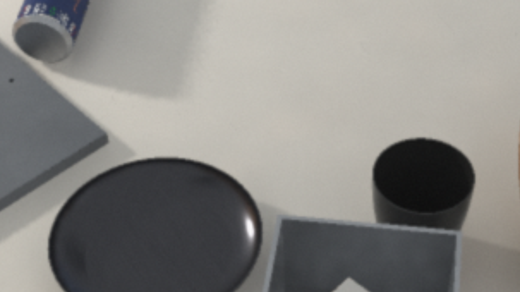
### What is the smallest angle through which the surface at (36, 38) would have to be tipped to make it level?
about 90°

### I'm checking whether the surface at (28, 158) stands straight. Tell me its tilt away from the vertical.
about 90°

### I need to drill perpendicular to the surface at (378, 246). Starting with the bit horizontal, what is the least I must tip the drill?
about 0°

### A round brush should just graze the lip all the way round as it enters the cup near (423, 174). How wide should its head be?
about 7.1 cm

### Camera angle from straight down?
about 44°

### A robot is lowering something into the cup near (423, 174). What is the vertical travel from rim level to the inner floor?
about 8.0 cm

